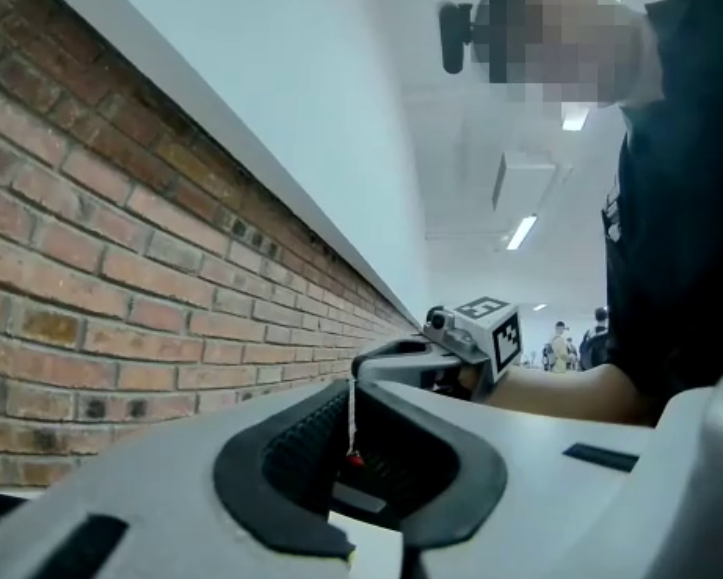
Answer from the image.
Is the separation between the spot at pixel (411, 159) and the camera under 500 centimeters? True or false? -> true
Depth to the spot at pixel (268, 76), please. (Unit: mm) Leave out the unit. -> 343
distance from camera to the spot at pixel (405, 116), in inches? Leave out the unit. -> 78.3
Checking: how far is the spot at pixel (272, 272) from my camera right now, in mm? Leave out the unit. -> 644
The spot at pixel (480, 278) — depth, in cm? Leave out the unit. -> 455.1
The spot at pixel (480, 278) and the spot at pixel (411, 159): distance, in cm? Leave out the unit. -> 312.4
